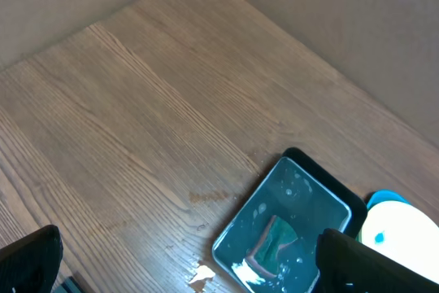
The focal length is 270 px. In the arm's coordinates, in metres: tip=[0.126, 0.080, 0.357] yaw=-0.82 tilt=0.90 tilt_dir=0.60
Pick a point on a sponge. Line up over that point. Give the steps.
Sponge: at (271, 243)
Spot straight below the gripper: (146, 260)
Offset right in the picture ≈ 0.213 m
Offset up in the picture ≈ 0.029 m
Picture right, in the arm's axes = (cos(yaw), sin(yaw)) = (cos(-0.82), sin(-0.82)) = (0.682, -0.731)
Picture up, in the arm's axes = (-sin(yaw), cos(yaw)) = (0.731, 0.682)
Move = offset right * picture right + offset up * picture up = 0.213 * (0.682, -0.731) + 0.029 * (0.731, 0.682) = (0.166, -0.136) m
Goal = tip + move = (0.126, 0.080) + (0.166, -0.136) = (0.292, -0.056) m
Length of the move = sqrt(0.166^2 + (-0.136)^2) = 0.215 m
Already lined up (within 0.02 m)? 0.215 >= 0.02, so no
